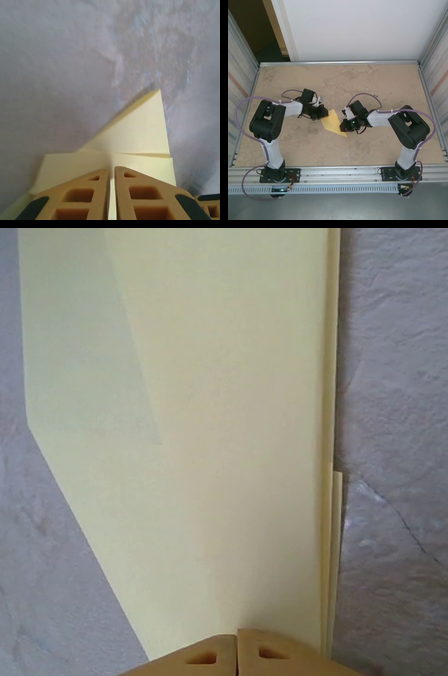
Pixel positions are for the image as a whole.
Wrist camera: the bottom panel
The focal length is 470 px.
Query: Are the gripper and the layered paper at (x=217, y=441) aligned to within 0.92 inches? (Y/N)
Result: N
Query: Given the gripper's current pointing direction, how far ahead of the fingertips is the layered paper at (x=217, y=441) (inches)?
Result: 0.7
